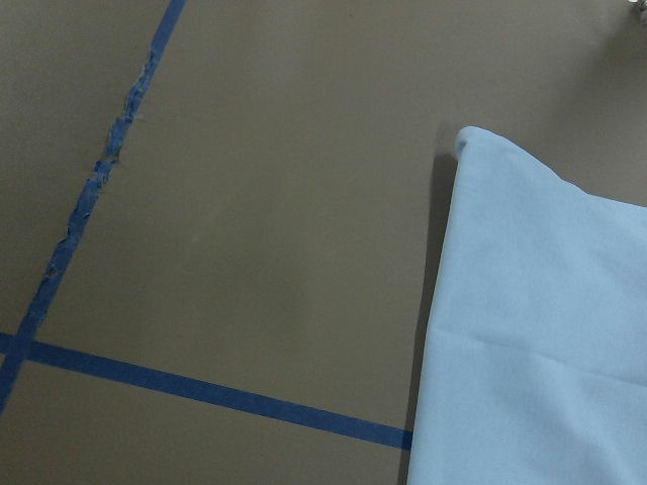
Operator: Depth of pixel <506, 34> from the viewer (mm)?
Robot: 380 millimeters
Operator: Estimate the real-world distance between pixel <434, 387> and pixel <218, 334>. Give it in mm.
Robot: 126 millimeters
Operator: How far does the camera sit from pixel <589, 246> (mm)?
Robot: 325 millimeters
